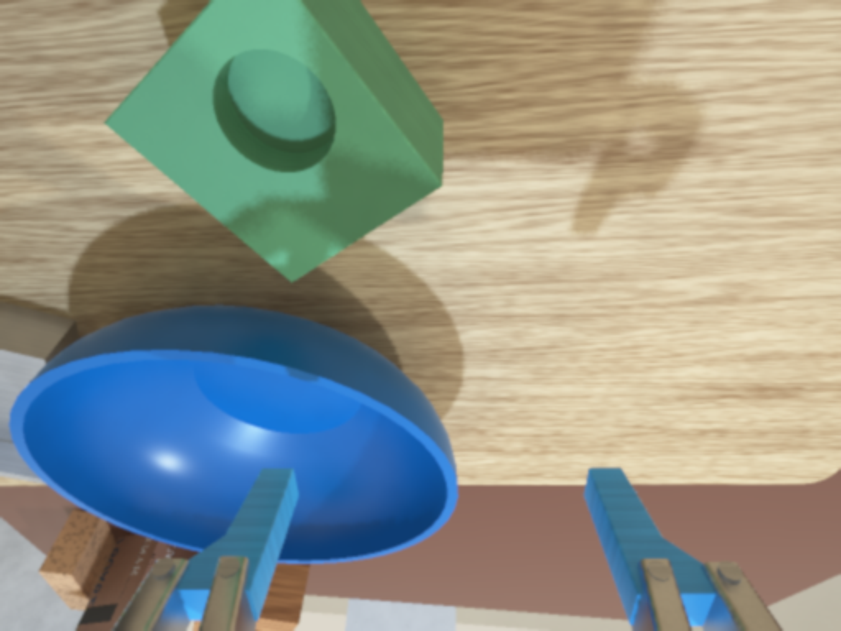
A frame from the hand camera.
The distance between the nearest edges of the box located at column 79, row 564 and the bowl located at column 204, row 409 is 166 millimetres.
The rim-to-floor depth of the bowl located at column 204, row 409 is 57 millimetres.
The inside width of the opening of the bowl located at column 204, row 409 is 182 millimetres.
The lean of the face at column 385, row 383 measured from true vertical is 9 degrees.
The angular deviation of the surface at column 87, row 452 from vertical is 20 degrees.
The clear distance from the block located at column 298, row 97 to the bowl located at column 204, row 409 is 23 millimetres.
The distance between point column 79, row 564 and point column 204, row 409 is 223 millimetres.
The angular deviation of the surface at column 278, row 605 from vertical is 0 degrees.
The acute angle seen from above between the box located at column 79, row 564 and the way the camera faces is 14 degrees.
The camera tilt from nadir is 44 degrees.
